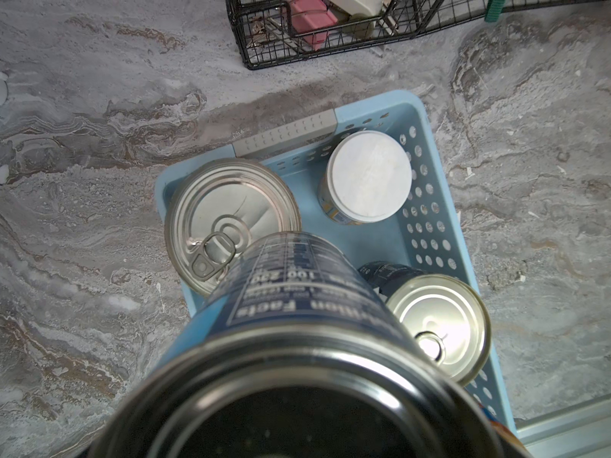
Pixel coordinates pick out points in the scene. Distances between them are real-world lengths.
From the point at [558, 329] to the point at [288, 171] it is 13.0 inches.
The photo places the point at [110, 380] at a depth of 10.2 inches.
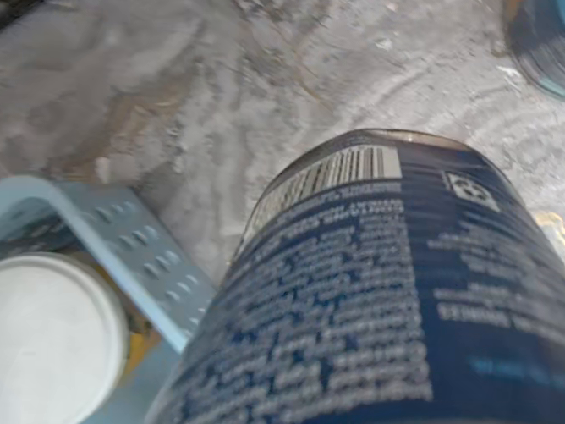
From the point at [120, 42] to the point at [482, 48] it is 7.3 inches.
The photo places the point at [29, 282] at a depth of 9.7 inches.
